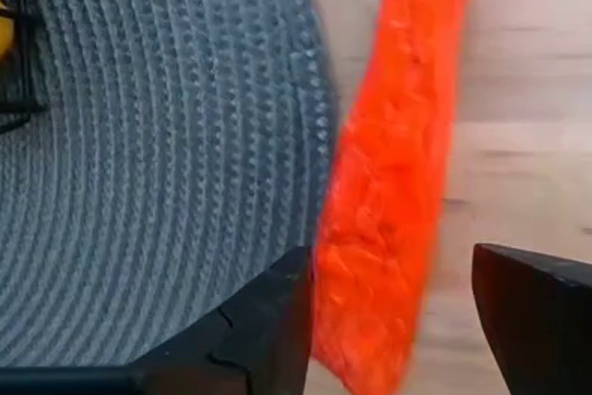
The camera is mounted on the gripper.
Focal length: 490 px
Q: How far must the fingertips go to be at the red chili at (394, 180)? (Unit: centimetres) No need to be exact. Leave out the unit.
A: 2
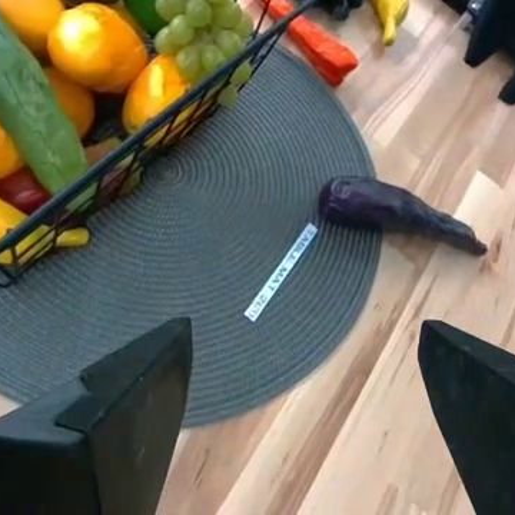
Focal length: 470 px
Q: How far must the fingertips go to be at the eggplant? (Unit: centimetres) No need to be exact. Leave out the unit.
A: 28
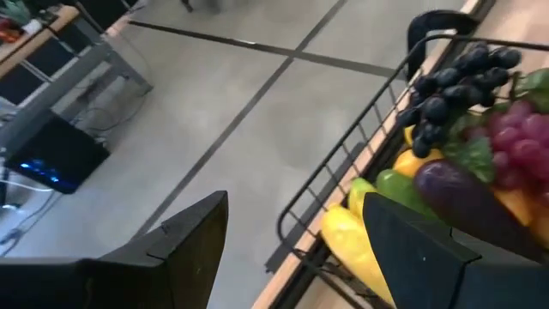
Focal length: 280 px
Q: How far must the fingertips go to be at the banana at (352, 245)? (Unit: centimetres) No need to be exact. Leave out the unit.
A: 12
